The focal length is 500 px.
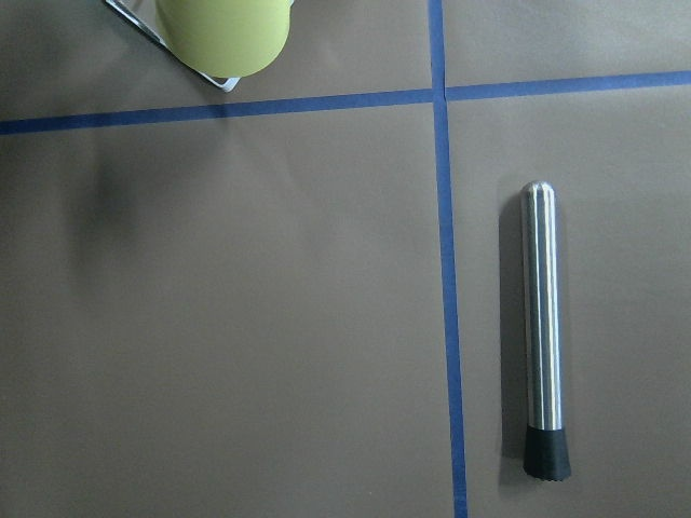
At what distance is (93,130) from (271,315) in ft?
0.63

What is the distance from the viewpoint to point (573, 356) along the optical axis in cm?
36.8

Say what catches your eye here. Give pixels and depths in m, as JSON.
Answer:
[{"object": "steel muddler", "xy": [542, 334], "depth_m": 0.350}]

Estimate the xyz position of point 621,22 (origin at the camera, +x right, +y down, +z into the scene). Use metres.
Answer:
(0.195, -0.170, 0.354)

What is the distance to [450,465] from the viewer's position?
1.233ft

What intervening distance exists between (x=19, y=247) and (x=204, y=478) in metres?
0.22

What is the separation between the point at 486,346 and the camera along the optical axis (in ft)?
1.21

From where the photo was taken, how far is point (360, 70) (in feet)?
1.19

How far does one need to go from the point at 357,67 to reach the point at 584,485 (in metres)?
0.35

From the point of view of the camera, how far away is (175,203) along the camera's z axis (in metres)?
0.37

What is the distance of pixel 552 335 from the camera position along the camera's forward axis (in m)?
0.35

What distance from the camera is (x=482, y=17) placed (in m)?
0.36

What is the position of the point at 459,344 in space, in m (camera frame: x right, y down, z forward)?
(0.084, 0.061, 0.371)

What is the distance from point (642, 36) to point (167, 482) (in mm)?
479

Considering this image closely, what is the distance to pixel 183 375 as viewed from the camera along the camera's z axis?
379 millimetres
